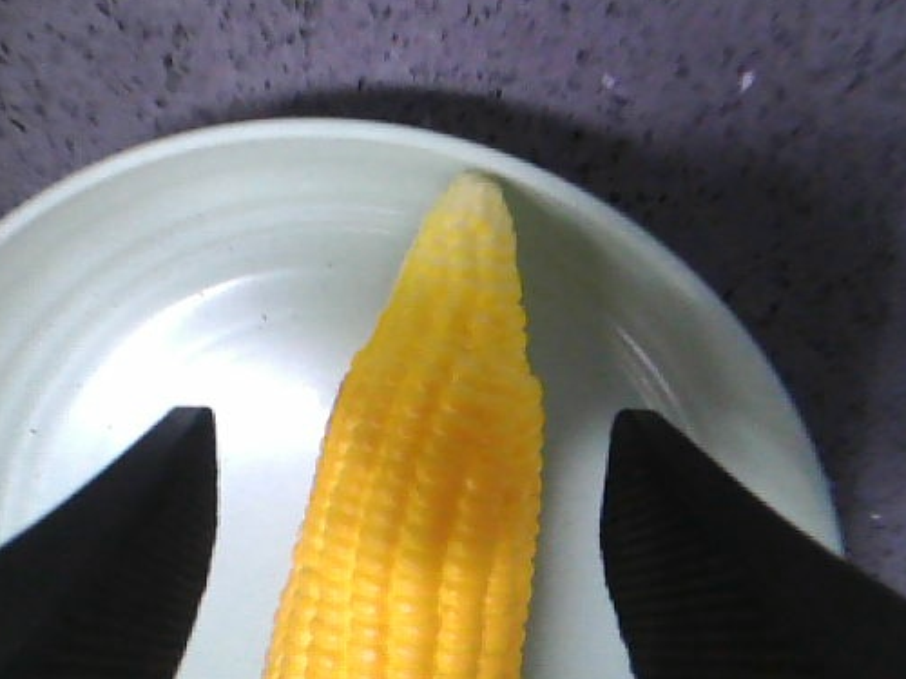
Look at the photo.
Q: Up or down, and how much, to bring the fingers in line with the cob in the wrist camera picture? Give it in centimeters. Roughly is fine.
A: 3 down
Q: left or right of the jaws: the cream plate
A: left
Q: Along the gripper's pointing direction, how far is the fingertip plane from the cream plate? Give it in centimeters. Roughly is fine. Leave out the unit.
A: 7
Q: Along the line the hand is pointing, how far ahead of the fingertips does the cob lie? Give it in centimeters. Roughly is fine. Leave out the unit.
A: 1
